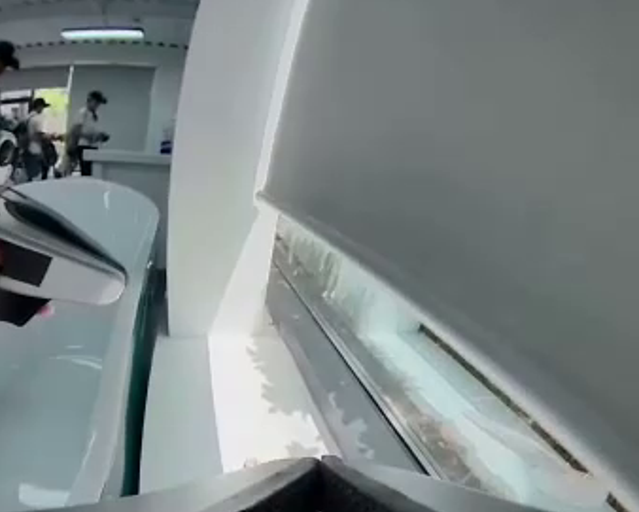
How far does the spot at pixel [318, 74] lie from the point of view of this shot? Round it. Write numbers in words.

thirty-six centimetres

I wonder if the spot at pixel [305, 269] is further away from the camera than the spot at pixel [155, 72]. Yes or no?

no

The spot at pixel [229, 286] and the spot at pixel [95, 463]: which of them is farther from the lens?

the spot at pixel [229, 286]

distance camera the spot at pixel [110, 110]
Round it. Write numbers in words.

four hundred thirty-four centimetres

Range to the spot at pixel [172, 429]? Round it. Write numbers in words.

thirty-four centimetres

